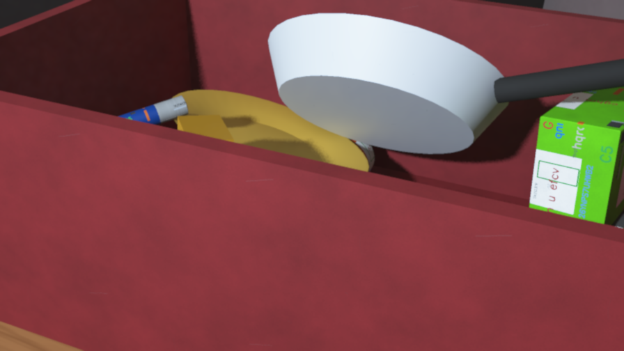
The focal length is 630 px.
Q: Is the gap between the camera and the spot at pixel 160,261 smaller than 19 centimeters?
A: Nope
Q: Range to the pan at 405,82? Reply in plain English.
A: Estimated at 51.6 centimeters.
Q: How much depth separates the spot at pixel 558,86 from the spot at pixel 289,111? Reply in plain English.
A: My estimate is 21.5 centimeters.
